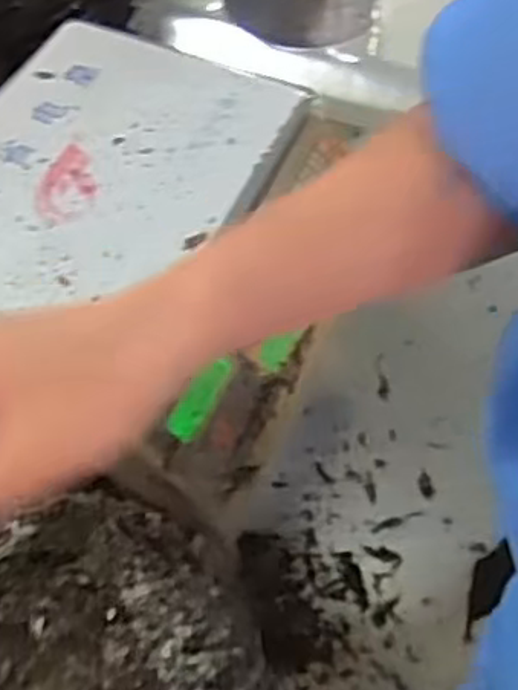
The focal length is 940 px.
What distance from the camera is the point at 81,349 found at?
294 mm

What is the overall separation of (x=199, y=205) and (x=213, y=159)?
0.043 meters

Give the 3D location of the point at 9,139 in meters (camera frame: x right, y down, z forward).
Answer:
(-0.173, -0.142, 0.631)

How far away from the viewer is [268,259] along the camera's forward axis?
0.332 meters

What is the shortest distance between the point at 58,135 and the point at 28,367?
38.9 centimetres

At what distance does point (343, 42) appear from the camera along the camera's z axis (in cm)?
100.5

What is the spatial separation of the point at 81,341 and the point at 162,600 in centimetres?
12.0

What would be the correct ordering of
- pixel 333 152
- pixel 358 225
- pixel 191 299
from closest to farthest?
pixel 191 299
pixel 358 225
pixel 333 152

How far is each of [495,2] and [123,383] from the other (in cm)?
20.3

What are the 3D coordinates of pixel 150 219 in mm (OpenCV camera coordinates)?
(-71, -83, 607)

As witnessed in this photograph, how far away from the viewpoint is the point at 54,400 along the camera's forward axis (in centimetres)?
28.8

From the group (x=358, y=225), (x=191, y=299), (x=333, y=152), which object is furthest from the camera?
(x=333, y=152)

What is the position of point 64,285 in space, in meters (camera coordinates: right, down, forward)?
(-0.121, -0.038, 0.580)

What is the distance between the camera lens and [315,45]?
99.7 cm

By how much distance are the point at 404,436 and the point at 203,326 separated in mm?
514

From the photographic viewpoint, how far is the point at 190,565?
14.79 inches

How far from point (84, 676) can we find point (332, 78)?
0.782 m

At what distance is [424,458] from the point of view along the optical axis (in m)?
0.794

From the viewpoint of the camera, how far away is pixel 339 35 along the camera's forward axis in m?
0.997

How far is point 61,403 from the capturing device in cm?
28.9

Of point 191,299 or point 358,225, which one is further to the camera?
point 358,225
